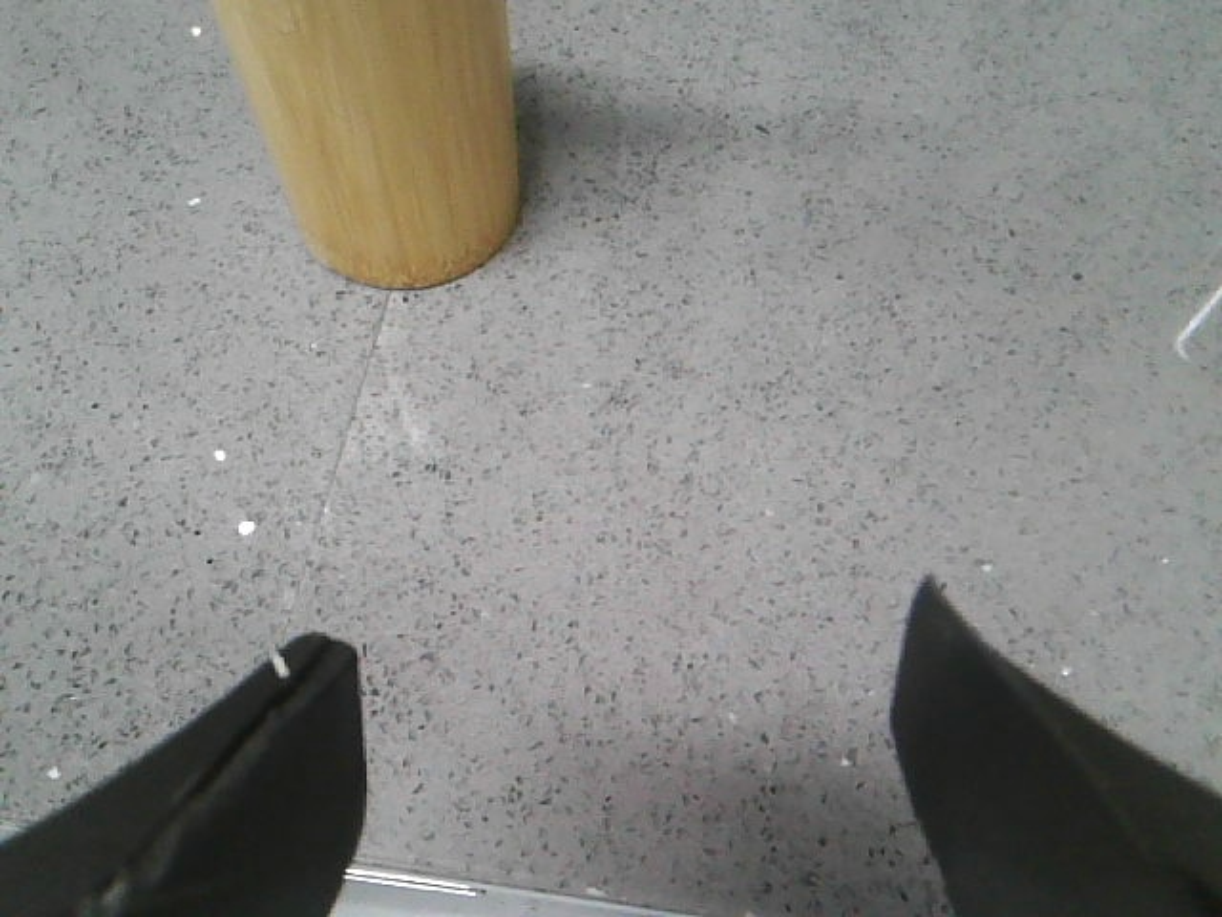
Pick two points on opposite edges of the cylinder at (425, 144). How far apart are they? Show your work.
Physical size ≈ 7.6 cm
Opposite edges: (268, 144), (514, 144)
Size in pixels = 514 - 268 = 246 px
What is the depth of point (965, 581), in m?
0.277
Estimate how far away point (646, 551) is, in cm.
28.1
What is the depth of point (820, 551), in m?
0.282
